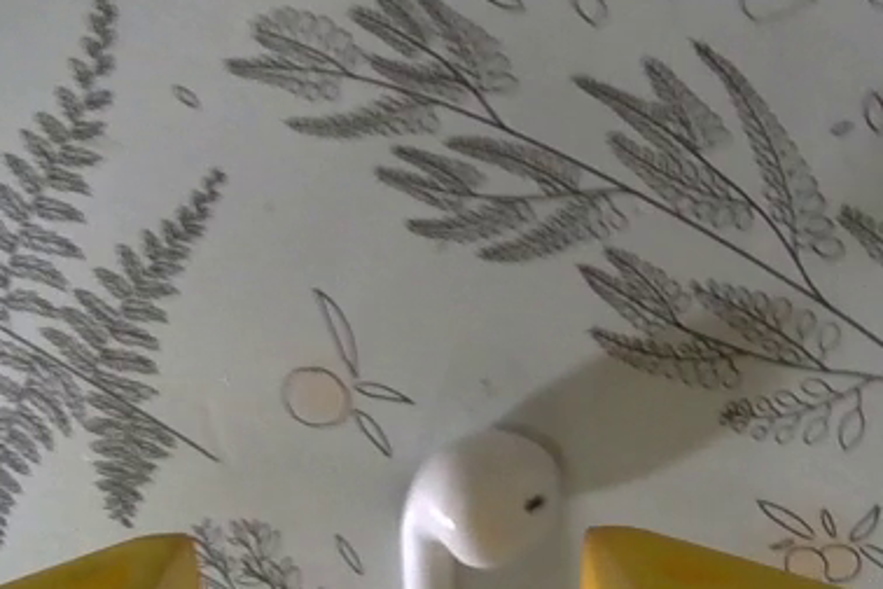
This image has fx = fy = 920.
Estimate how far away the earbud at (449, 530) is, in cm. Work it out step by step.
True size ~ 1.4 cm
Edge pixels: (408, 497), (497, 569)
Size in pixels = sqrt((497 - 408)**2 + (569 - 497)**2) = 114 px
Depth = focal length * true size / size in pixels = 920 * 1.4 / 114 = 11.3 cm
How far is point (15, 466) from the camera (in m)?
0.123
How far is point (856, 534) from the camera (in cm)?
11.0
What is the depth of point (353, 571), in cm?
11.9
